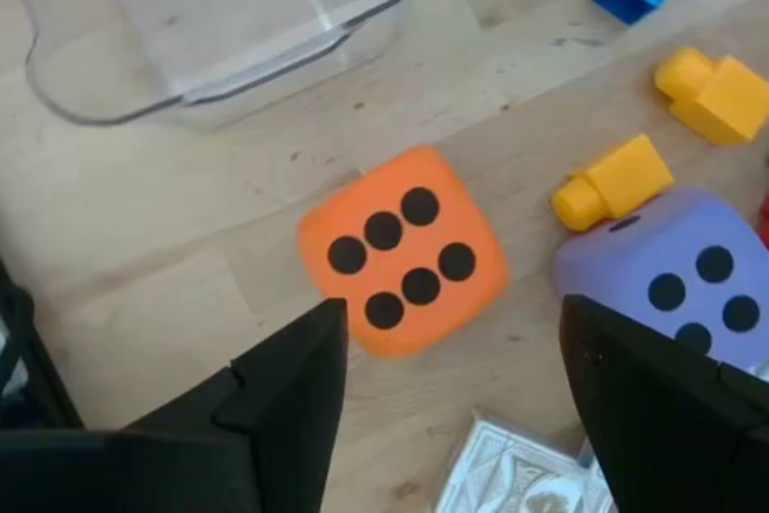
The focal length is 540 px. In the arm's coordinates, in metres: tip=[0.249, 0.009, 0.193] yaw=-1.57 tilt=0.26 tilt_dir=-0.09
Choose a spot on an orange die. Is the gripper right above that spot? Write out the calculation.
Orange die: at (401, 253)
Going straight down, the gripper lands at: (419, 239)
Offset right in the picture ≈ -0.008 m
Offset up in the picture ≈ -0.006 m
Picture right, in the arm's axes = (cos(yaw), sin(yaw)) = (cos(-1.57), sin(-1.57)) = (0.001, -1.000)
Picture up, in the arm's axes = (-sin(yaw), cos(yaw)) = (1.000, 0.001)
Move = offset right × picture right + offset up × picture up = -0.008 × (0.001, -1.000) + (-0.006) × (1.000, 0.001) = (-0.006, 0.008) m
New position = tip + move = (0.249, 0.009) + (-0.006, 0.008) = (0.243, 0.017) m
Length of the move = √((-0.006)² + 0.008²) = 0.010 m
Lined up (within 0.02 m)? 0.010 < 0.02, so yes
